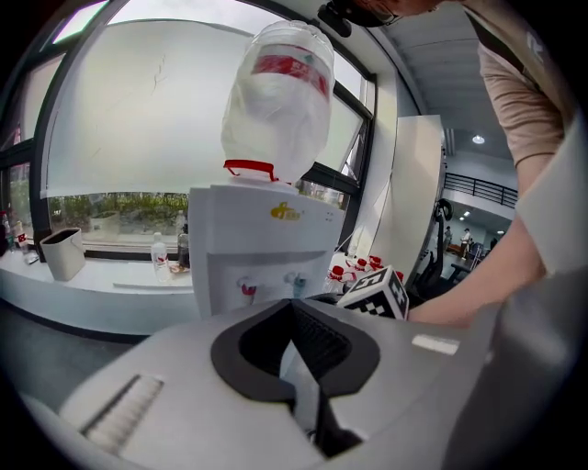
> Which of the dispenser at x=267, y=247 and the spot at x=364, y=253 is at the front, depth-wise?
the dispenser at x=267, y=247
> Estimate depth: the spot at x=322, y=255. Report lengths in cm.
about 32.1 cm
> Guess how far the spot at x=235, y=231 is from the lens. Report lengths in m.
about 0.201 m
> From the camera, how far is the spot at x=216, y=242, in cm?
about 19.3 cm
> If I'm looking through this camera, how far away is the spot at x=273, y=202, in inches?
about 8.4 in
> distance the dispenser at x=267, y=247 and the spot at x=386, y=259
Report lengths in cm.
about 128.2 cm
